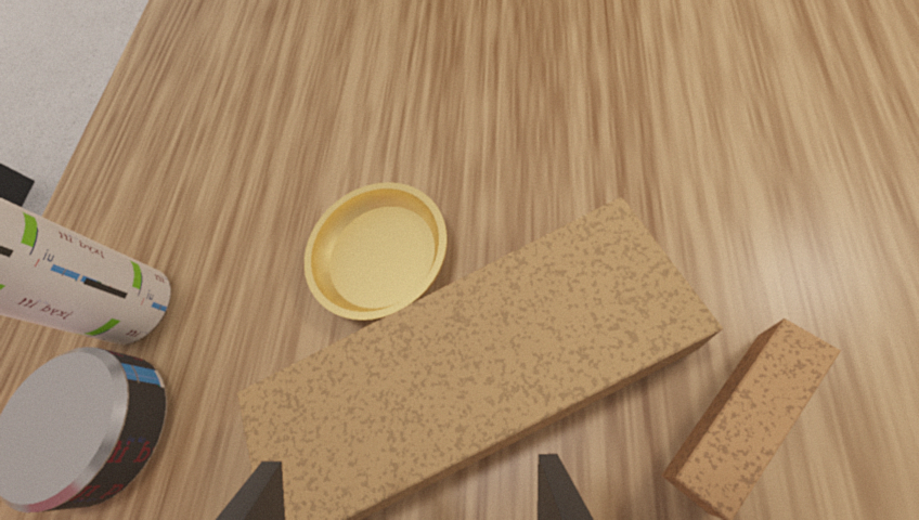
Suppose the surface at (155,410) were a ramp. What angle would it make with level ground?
about 90°
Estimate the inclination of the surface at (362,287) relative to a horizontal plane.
about 0°
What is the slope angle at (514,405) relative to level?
about 0°
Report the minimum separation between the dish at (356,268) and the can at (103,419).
about 108mm
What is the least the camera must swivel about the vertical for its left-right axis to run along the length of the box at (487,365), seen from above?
about 24°
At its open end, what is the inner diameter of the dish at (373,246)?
about 80mm
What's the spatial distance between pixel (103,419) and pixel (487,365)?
about 206mm
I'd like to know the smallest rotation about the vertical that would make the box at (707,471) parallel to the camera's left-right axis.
about 48°
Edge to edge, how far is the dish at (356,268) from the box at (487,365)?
about 11mm
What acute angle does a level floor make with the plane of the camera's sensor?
about 27°
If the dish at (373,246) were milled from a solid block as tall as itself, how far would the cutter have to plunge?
about 12mm
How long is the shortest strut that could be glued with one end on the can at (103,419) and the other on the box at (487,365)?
about 74mm
